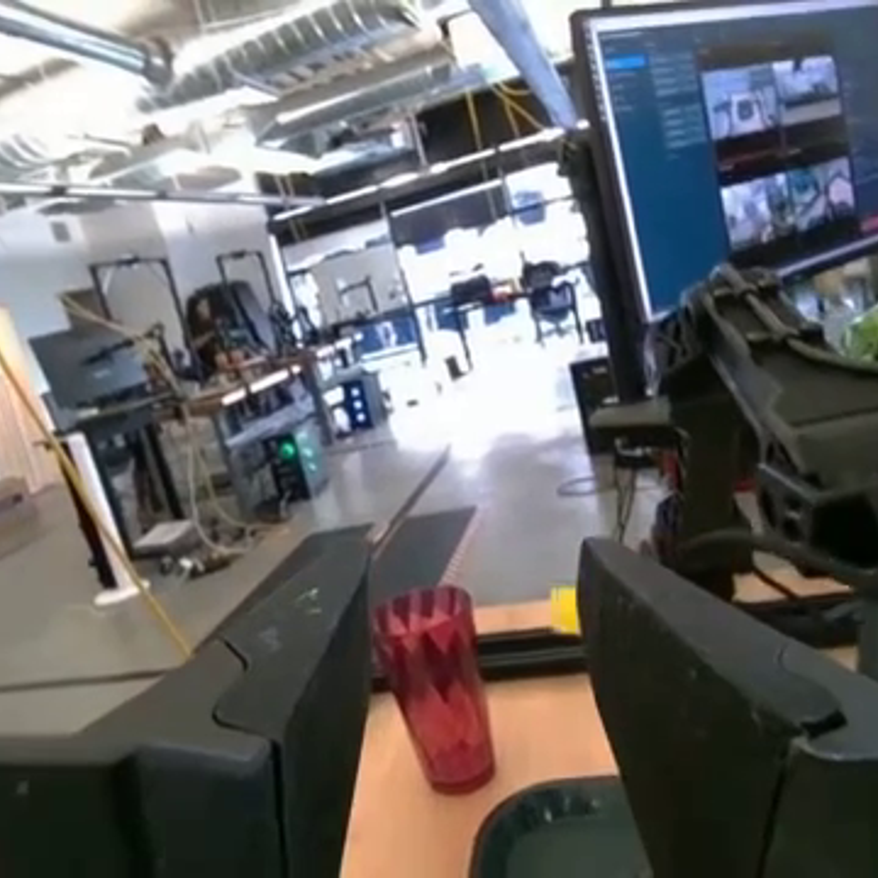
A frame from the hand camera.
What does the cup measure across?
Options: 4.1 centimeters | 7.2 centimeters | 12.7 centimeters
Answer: 7.2 centimeters
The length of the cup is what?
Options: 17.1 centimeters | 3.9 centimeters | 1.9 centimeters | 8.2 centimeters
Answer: 17.1 centimeters
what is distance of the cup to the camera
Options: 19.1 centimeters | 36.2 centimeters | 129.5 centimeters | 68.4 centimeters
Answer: 68.4 centimeters
